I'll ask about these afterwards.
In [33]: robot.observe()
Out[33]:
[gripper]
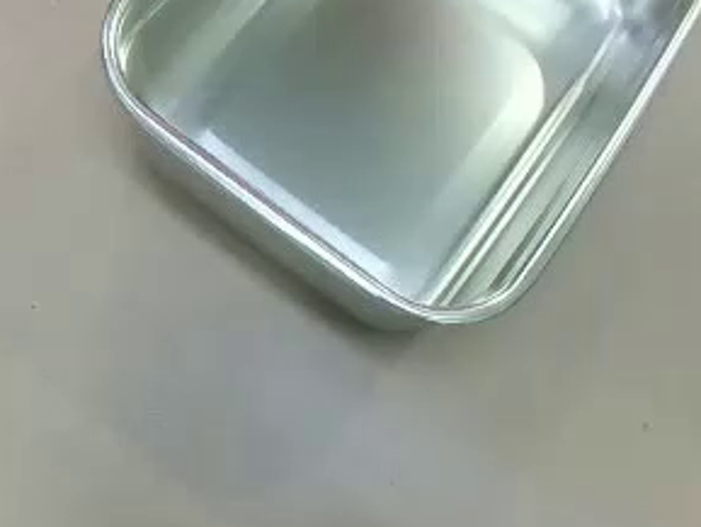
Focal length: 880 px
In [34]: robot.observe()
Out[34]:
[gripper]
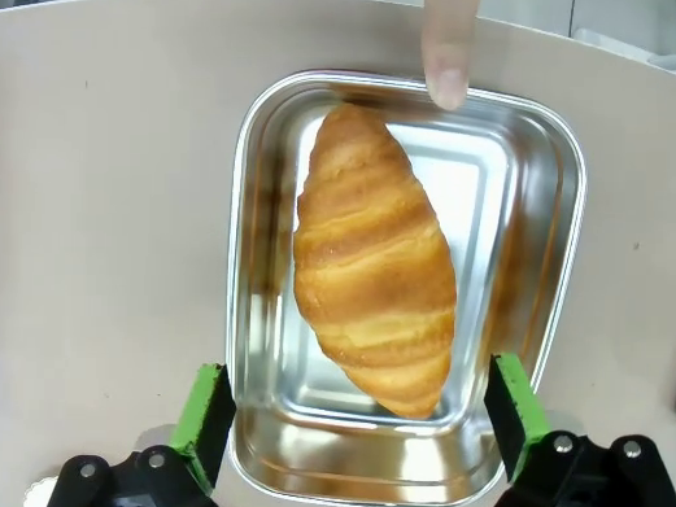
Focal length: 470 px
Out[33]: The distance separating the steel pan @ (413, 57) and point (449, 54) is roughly 13 mm.
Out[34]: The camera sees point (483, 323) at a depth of 219 mm.
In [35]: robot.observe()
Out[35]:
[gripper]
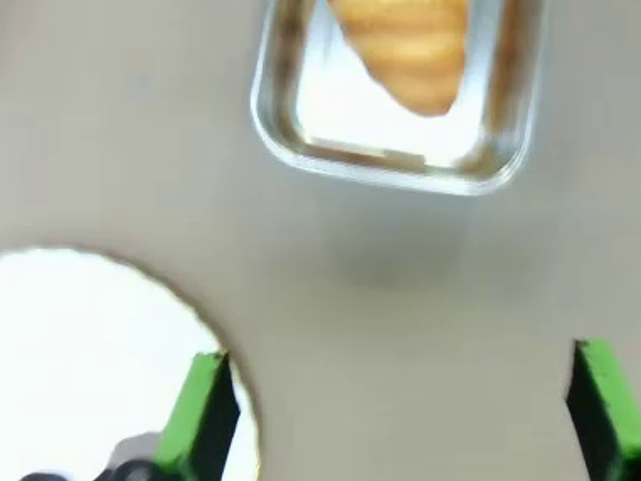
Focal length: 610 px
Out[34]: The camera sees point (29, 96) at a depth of 201 mm.
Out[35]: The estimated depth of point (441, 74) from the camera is 274 mm.
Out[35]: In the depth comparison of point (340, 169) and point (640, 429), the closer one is point (640, 429).
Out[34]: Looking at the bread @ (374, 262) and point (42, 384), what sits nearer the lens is the bread @ (374, 262).
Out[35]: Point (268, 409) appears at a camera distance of 335 mm.
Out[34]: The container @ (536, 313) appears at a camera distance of 179 mm.
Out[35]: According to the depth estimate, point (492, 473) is 333 mm from the camera.
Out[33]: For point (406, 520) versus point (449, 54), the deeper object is point (449, 54).
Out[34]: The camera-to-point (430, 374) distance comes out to 183 mm.
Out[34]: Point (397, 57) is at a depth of 189 mm.
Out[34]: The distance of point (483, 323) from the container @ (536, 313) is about 42 mm.
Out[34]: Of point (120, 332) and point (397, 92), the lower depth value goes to point (397, 92).
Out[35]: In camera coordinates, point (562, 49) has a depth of 301 mm.
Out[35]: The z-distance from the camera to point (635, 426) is 98 mm.
